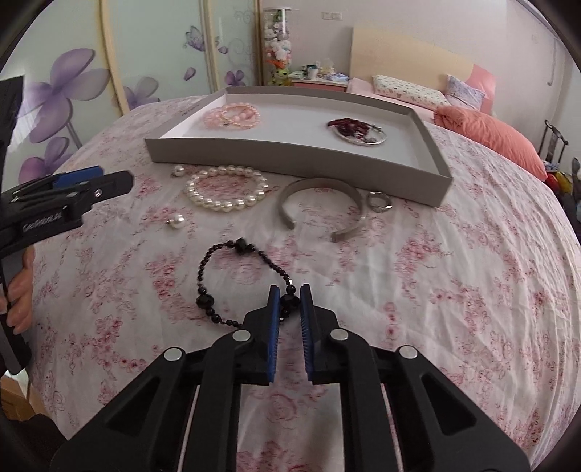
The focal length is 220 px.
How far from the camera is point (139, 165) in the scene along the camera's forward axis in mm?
233

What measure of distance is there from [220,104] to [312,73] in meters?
1.729

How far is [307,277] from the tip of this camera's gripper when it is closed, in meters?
0.017

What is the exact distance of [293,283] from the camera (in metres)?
0.136

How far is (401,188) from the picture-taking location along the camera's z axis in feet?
0.572

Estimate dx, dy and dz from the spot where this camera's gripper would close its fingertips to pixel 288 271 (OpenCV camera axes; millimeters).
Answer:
(-2, -14, 12)

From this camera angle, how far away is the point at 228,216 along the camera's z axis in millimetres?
171

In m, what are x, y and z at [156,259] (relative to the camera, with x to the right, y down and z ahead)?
(-0.100, 0.018, 0.146)

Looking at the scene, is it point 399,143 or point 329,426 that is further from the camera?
point 399,143

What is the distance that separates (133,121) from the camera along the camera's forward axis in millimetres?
371

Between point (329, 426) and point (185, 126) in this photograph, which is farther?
point (185, 126)

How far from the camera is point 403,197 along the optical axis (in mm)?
181

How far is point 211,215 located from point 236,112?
0.703 ft

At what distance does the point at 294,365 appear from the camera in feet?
0.342

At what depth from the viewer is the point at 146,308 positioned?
0.397ft

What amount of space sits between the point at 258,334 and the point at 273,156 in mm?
153

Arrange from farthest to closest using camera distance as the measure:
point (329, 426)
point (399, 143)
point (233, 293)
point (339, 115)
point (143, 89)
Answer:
point (143, 89), point (339, 115), point (399, 143), point (233, 293), point (329, 426)

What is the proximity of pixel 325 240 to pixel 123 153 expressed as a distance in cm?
33.8

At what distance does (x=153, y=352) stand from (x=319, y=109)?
0.366m

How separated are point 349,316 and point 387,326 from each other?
0.082ft

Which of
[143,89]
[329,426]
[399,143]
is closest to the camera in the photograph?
[329,426]

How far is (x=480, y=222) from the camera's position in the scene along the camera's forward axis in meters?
0.168

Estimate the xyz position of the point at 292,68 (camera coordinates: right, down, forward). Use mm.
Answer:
(24, -1637, 1743)

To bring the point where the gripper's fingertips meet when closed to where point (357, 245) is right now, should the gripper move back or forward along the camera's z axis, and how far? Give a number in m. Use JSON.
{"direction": "forward", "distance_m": 0.024}

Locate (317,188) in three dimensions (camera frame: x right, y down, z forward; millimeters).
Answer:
(24, -41, 191)

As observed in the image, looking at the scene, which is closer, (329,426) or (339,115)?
(329,426)

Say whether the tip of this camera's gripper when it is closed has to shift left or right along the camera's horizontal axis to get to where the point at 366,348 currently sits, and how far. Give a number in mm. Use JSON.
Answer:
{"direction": "right", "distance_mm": 24}
